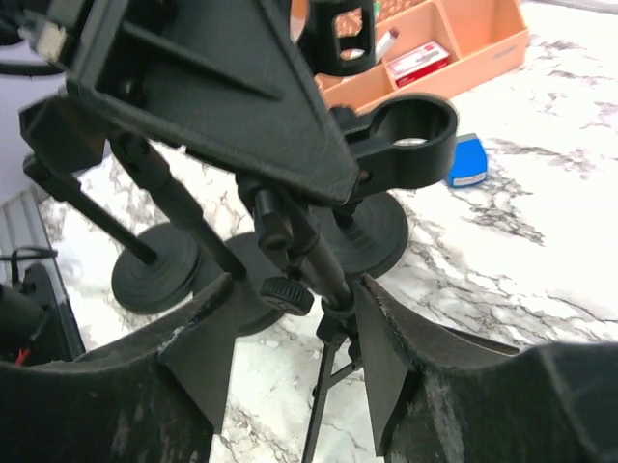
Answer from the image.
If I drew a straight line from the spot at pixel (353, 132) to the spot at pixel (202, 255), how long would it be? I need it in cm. around 31.1 cm
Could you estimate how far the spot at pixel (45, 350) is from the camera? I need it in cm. around 39.3 cm
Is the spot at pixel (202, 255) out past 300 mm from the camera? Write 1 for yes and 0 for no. 1
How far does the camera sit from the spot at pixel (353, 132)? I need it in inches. around 4.9 in
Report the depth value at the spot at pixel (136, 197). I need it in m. around 0.513 m
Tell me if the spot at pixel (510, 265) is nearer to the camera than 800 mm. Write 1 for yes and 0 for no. 1
